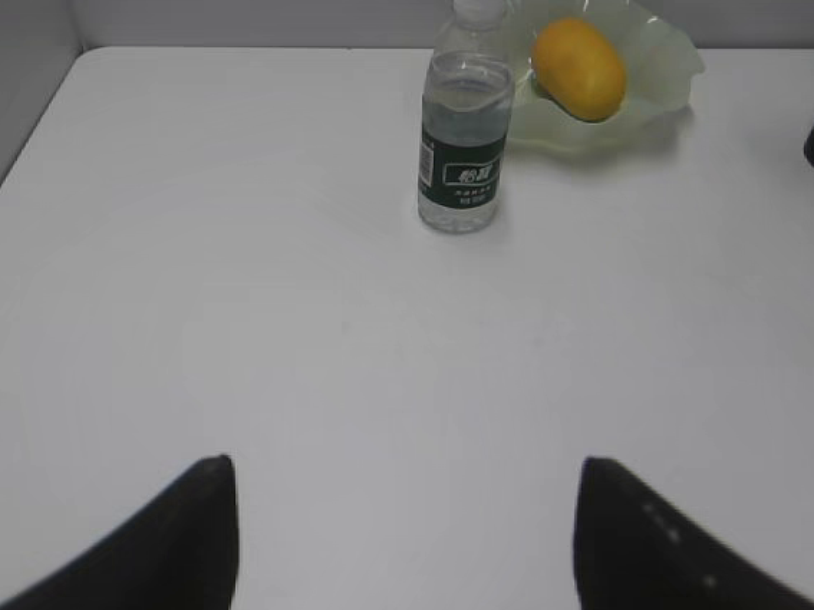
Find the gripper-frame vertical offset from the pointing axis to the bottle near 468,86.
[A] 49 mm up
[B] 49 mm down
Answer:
A
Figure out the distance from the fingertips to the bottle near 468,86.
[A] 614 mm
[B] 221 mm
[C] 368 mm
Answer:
C
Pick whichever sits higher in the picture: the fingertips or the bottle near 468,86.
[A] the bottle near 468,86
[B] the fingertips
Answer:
A
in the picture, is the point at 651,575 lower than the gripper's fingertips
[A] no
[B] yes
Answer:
B
